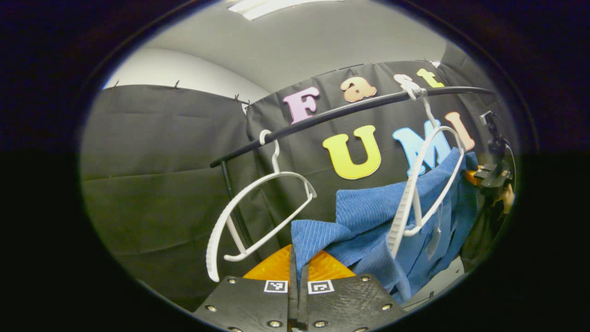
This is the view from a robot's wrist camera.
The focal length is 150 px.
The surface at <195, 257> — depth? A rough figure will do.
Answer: 475 mm
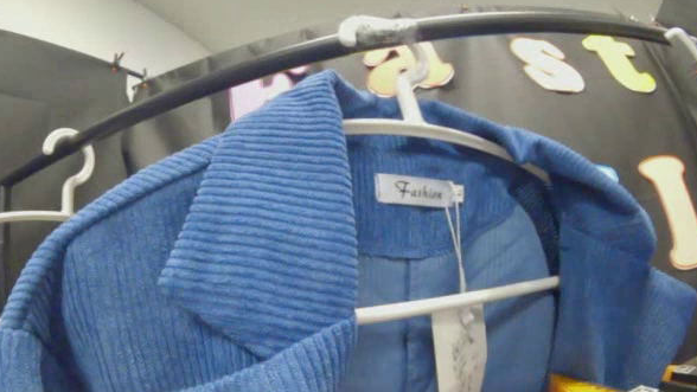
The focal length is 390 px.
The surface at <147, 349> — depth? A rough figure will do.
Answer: 107 mm
